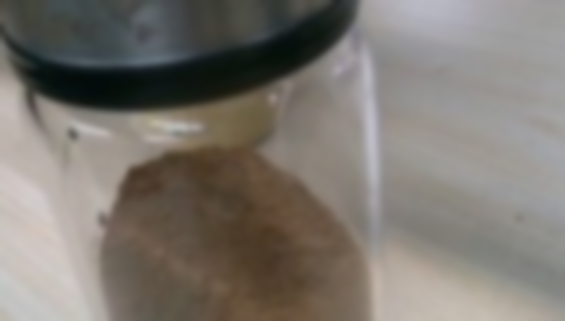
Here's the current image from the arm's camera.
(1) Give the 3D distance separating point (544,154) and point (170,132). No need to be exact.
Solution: 15 cm
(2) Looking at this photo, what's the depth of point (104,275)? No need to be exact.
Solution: 11 cm
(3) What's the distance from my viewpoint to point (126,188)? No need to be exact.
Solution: 10 cm
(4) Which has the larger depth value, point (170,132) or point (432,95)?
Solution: point (432,95)
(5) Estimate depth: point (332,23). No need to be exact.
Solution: 9 cm
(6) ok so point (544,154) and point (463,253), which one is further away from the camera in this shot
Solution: point (544,154)
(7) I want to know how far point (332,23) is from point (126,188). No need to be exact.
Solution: 4 cm
